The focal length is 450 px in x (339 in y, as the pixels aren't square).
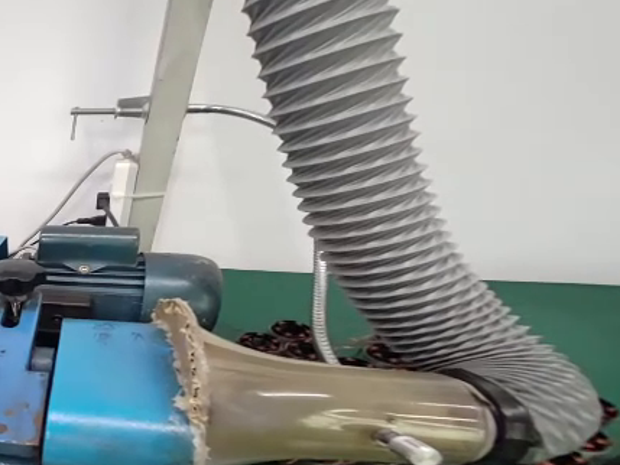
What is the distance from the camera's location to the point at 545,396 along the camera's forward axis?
36.9 cm

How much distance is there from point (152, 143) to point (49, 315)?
0.355 metres

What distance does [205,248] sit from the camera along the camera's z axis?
81.1 centimetres

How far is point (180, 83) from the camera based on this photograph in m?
0.585

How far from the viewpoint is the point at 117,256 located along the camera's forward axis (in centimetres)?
43.1

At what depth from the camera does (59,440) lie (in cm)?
19.2

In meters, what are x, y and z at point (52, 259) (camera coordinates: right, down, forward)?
(-0.198, 0.017, 0.405)

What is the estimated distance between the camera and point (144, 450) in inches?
8.12

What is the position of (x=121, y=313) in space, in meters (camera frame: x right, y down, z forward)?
(-0.137, 0.089, 0.428)

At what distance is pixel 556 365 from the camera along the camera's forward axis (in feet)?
1.332

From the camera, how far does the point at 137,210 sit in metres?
0.654

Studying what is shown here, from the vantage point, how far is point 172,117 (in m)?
0.603

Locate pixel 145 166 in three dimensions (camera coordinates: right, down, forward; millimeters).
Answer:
(-172, -124, 632)
